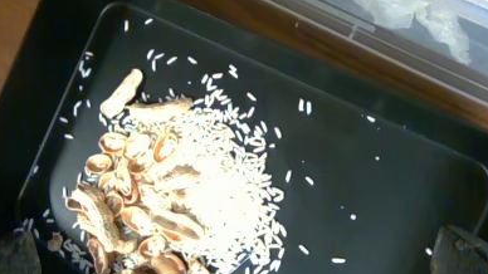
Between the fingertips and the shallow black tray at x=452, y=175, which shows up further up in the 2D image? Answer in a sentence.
In the 2D image, the shallow black tray at x=452, y=175 appears further up.
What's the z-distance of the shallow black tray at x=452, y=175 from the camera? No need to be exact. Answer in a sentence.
It's 8 inches away.
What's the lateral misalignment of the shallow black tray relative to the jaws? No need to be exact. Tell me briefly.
Maybe 4 inches right.
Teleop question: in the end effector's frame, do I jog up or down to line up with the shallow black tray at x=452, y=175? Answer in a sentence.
It's down in the gripper's frame.
